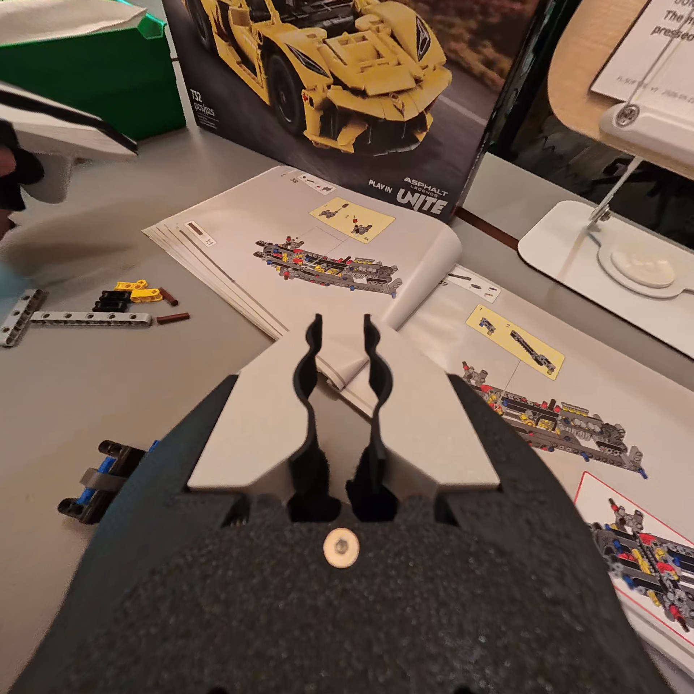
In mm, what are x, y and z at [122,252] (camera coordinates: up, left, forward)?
(91, 217, 281)

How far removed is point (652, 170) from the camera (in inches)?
62.36

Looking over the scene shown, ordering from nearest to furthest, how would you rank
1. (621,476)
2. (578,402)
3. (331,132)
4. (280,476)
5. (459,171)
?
1. (280,476)
2. (621,476)
3. (578,402)
4. (459,171)
5. (331,132)

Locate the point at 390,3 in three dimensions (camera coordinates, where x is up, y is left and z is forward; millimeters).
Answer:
(268, -34, 228)

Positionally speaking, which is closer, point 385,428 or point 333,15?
point 385,428

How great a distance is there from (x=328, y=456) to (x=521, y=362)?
0.18 meters

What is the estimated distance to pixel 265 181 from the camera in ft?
1.18

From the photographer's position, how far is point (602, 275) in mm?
312

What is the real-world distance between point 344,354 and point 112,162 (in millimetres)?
392

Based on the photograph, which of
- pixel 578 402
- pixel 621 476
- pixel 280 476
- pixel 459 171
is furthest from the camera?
pixel 459 171

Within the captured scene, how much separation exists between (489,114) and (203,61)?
33.4 centimetres

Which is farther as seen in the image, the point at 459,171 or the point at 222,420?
the point at 459,171

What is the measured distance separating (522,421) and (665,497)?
9.9cm

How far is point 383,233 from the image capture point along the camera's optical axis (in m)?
0.30

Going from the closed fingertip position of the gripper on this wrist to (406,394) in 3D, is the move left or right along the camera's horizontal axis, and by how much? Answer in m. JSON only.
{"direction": "right", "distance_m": 0.019}

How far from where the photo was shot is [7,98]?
0.649ft

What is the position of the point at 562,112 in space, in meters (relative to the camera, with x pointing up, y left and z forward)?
(0.187, -0.171, 0.231)

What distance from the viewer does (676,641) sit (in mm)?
158

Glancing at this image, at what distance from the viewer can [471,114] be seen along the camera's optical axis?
0.818 ft

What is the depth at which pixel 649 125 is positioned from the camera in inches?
7.54

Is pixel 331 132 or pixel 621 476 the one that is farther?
pixel 331 132

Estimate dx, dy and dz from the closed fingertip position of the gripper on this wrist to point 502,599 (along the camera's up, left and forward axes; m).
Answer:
(-0.053, -0.024, -0.108)

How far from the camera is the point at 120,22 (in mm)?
316

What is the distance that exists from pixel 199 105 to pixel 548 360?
0.52 meters

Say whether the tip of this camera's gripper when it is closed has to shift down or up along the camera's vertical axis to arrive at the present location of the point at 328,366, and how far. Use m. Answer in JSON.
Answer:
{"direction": "down", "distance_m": 0.030}

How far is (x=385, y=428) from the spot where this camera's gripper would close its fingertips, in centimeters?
8.5

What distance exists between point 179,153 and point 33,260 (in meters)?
0.22
